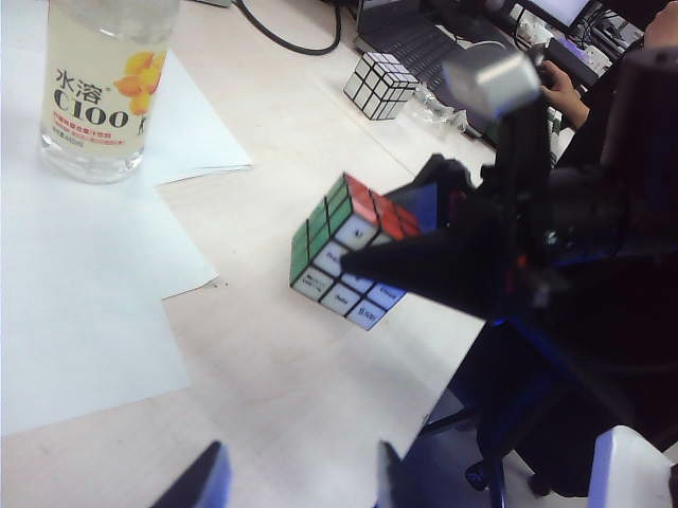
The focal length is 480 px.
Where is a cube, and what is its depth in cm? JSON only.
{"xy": [379, 87], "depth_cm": 58.3}
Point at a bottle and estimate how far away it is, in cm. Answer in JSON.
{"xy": [107, 44], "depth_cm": 25.9}
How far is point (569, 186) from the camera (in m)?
0.26
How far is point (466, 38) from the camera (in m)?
1.11
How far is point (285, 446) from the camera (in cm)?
27.3
